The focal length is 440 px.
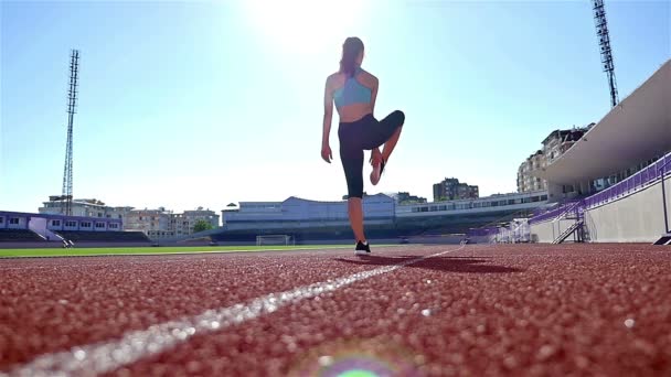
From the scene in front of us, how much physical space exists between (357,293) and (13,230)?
66794 millimetres

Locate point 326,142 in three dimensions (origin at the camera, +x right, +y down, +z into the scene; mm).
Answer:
(-133, -651, 6293)

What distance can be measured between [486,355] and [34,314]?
1.35 metres

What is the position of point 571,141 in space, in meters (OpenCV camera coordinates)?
(38.23, -7.61, 71.81)

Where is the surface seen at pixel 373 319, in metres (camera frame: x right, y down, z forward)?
(0.11, 0.38, 1.29)

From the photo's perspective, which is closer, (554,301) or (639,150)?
(554,301)

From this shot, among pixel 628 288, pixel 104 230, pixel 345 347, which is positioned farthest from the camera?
pixel 104 230

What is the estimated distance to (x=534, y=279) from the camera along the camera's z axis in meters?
2.34

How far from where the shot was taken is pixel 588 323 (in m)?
1.12

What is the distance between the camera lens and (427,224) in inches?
2972

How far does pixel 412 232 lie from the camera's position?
235 ft

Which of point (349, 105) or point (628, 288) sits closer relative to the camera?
point (628, 288)

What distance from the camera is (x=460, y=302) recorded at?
1567 millimetres

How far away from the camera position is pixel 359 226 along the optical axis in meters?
5.77

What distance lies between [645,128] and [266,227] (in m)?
63.8

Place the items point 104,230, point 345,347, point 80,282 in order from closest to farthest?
point 345,347
point 80,282
point 104,230

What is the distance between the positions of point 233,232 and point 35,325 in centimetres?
7949

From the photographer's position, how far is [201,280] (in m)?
2.62

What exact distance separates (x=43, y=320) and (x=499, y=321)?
129 centimetres

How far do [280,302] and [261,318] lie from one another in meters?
0.33

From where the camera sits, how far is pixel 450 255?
6.20 m

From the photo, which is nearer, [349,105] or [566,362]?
[566,362]

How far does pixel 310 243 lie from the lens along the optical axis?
66.6 meters
